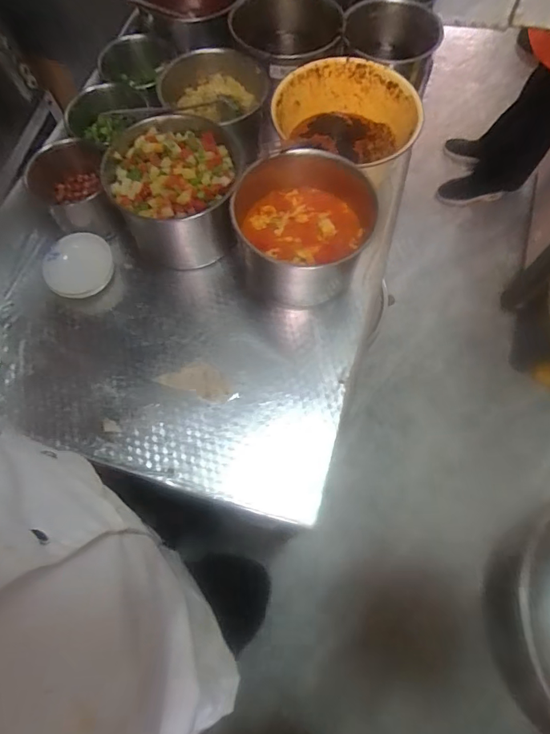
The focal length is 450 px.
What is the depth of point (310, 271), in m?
0.524
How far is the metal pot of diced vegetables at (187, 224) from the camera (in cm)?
58.8
